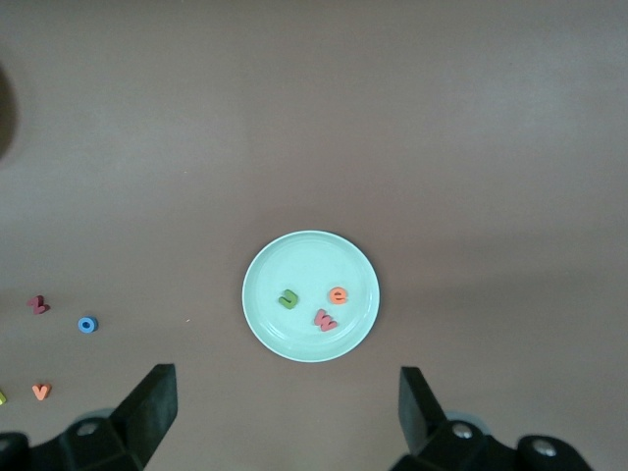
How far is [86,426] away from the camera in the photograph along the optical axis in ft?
0.349

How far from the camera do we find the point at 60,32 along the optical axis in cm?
51.2

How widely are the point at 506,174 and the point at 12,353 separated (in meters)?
0.796

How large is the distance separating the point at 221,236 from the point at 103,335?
0.244 meters

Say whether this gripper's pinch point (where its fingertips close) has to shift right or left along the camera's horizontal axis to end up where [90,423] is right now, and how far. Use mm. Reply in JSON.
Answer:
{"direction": "left", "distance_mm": 54}

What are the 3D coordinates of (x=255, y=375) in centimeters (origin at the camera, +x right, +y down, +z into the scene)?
(-9.5, 21.6, 59.2)

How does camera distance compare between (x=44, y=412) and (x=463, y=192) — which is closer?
(x=463, y=192)

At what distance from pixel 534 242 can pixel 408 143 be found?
9.36 inches

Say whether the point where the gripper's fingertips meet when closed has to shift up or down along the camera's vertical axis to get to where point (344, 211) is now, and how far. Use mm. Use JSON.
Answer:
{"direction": "up", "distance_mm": 97}

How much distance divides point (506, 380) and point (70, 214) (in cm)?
70.8

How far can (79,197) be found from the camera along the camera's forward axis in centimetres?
54.8

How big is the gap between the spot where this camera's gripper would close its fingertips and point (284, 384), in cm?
46.4

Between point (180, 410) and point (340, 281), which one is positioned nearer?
point (340, 281)

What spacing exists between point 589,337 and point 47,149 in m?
0.851

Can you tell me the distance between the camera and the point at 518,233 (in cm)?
55.3

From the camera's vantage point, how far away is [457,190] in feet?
1.784

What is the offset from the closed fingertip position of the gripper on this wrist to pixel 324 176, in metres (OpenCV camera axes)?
(0.022, -0.146, 0.378)

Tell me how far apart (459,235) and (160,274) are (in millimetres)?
447

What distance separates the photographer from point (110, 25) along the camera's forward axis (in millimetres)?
510

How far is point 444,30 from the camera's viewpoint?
509mm

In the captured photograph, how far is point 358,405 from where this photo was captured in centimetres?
59.9

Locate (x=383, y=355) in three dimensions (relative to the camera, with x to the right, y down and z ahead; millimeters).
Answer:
(103, 183, 584)

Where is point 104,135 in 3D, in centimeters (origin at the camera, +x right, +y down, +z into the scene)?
(-30.0, -14.3, 53.4)

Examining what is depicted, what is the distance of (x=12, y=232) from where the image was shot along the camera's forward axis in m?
0.556
